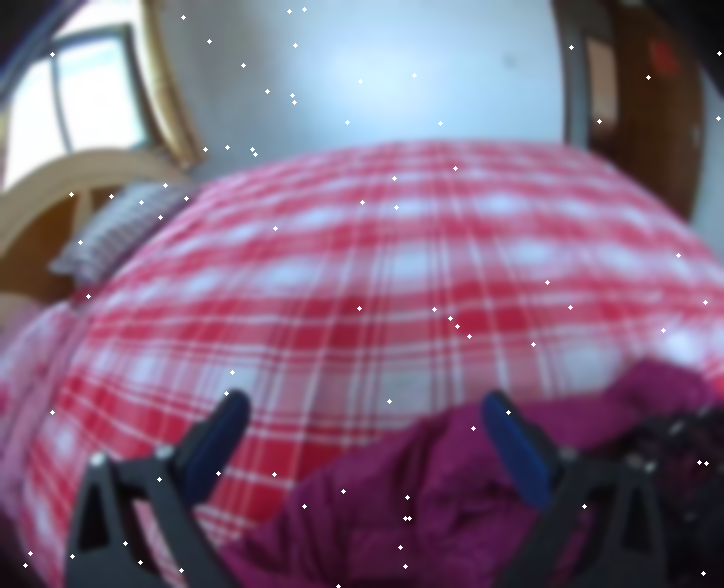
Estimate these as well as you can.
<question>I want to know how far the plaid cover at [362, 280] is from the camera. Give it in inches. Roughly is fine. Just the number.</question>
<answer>13</answer>
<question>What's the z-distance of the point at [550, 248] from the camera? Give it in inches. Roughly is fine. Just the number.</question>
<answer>12</answer>
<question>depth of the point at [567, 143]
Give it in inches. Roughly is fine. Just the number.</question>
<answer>52</answer>
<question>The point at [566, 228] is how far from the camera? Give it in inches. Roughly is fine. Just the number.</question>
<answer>14</answer>
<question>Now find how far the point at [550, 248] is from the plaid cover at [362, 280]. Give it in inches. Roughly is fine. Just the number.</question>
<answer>10</answer>
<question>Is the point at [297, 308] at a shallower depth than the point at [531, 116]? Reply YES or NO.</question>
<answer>YES.</answer>
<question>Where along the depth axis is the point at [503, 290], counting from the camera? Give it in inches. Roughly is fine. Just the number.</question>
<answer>11</answer>
